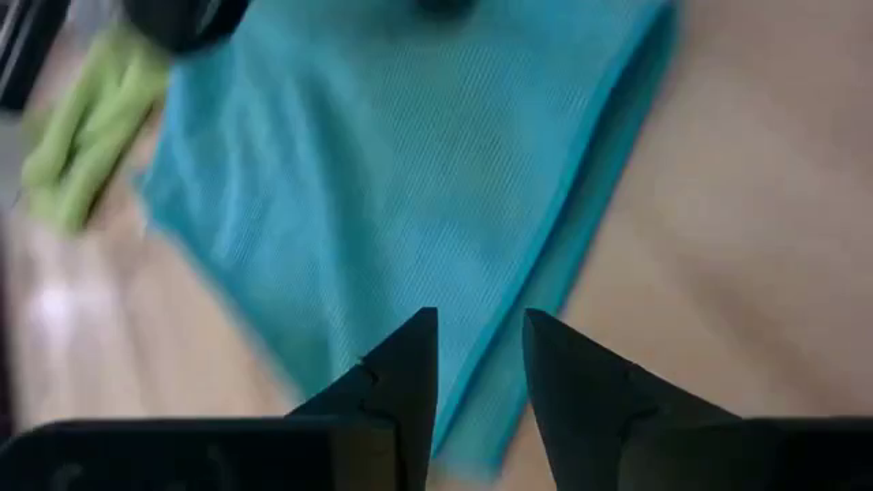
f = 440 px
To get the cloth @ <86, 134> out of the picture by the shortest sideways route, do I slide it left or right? left
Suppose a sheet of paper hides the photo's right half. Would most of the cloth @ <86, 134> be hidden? no
